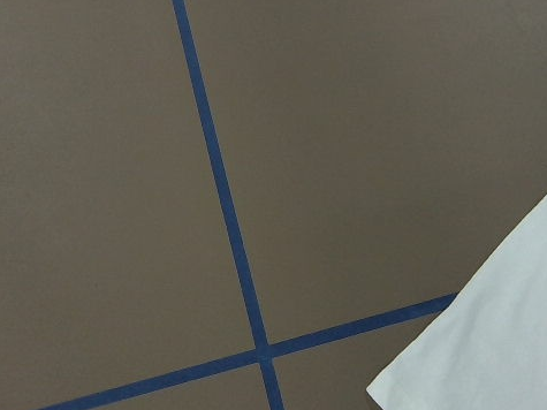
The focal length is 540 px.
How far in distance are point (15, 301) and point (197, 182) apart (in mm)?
173

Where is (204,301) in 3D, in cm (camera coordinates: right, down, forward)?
(-5.4, 7.5, 42.6)

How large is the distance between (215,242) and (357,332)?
0.131 m

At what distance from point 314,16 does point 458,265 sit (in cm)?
24.5

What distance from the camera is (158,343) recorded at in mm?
423

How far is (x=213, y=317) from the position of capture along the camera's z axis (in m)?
0.423

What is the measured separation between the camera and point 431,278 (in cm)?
41.3

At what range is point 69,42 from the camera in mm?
484

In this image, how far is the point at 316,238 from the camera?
0.428m

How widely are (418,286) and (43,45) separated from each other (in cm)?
38.8

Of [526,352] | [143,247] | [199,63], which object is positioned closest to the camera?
[526,352]

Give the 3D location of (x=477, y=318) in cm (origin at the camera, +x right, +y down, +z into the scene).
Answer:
(15.4, 8.6, 40.3)

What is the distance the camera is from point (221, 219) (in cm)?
43.8

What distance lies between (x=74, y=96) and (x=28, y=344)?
0.210 meters

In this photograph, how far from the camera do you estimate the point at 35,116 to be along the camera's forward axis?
18.57 inches

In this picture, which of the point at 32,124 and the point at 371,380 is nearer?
the point at 371,380

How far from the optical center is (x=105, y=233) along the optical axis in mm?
445

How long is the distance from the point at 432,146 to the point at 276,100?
135 mm

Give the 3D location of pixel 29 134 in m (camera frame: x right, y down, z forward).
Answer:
(-0.211, -0.061, 0.469)

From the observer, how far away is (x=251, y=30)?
18.49 inches

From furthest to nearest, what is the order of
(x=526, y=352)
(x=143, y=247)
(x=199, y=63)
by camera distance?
(x=199, y=63), (x=143, y=247), (x=526, y=352)

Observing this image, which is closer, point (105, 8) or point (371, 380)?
point (371, 380)

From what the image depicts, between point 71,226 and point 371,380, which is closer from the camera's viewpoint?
point 371,380
